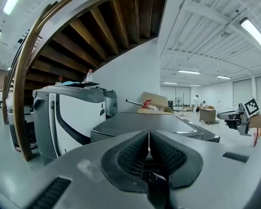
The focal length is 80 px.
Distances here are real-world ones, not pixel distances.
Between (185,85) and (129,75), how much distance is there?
4113 millimetres

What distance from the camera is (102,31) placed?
878mm

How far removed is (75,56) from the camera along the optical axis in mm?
1097

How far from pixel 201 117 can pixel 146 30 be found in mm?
4511

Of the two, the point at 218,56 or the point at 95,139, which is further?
the point at 218,56

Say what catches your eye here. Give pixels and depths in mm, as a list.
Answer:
- machine (145, 123): 561 mm

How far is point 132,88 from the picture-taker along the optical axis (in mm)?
1768

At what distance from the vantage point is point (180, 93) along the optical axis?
456.0cm

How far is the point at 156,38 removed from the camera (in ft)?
4.955

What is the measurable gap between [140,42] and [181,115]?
4.619 metres

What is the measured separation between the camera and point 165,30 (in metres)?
1.077

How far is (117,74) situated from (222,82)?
20.123 feet

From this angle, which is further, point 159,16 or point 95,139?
point 159,16

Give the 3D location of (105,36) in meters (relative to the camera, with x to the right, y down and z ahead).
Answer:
(-0.426, -0.998, 0.989)

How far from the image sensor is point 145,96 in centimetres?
171.3

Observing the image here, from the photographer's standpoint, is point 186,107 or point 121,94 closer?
point 121,94

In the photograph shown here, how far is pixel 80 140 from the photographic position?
1.912 ft

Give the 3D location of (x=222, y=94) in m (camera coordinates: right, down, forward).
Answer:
(5.528, -0.383, 3.108)
